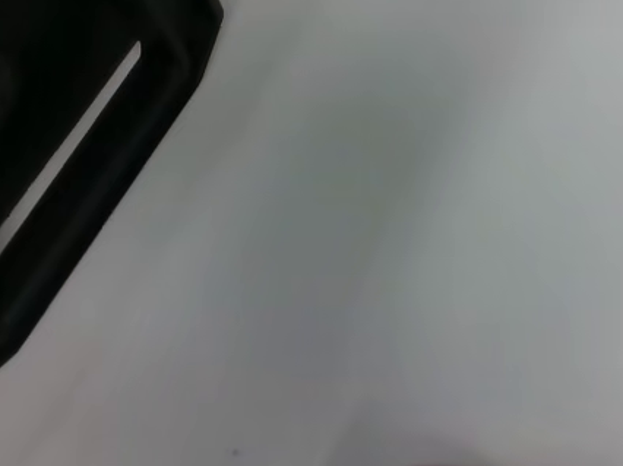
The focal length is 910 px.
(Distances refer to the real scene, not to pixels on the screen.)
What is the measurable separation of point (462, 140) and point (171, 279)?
8.4cm

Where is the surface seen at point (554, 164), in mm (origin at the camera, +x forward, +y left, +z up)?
(241, -63, 18)

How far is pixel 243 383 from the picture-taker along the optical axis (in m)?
0.23

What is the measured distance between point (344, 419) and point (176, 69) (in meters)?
0.10

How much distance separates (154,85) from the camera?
220mm

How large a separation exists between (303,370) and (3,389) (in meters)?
0.08

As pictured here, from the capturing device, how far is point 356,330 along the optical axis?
23.3 centimetres

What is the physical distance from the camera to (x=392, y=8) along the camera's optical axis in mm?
246

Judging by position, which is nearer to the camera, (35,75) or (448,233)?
(35,75)

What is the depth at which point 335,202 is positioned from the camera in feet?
0.78

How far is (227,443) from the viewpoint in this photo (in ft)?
0.75

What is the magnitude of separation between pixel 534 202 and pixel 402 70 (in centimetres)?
4.9

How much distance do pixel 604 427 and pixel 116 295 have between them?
0.412 feet

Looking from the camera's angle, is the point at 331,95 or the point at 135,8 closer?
the point at 135,8

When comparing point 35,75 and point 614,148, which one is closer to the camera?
point 35,75

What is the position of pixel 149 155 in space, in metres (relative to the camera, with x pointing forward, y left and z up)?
(0.227, 0.041, 0.020)

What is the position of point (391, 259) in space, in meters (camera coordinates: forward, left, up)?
(0.236, -0.020, -0.007)

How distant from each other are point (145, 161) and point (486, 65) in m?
0.09

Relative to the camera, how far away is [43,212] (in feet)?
0.71

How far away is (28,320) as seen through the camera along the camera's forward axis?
218mm

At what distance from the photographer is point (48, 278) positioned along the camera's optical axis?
217mm
